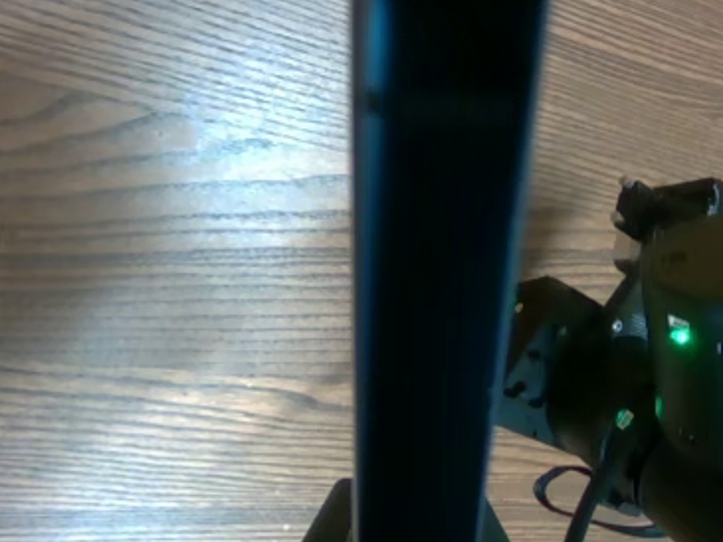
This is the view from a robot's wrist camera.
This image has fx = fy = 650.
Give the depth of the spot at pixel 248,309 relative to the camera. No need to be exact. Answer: 32 centimeters
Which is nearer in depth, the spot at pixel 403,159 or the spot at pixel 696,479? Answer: the spot at pixel 403,159
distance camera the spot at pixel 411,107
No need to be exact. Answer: 4 centimeters
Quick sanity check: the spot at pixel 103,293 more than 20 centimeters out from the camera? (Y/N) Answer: Y
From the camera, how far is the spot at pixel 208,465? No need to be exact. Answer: 33 centimeters
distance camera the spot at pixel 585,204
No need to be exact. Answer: 39 centimeters
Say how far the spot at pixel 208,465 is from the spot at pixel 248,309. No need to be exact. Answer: 8 centimeters
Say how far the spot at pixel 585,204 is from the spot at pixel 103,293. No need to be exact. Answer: 27 centimeters
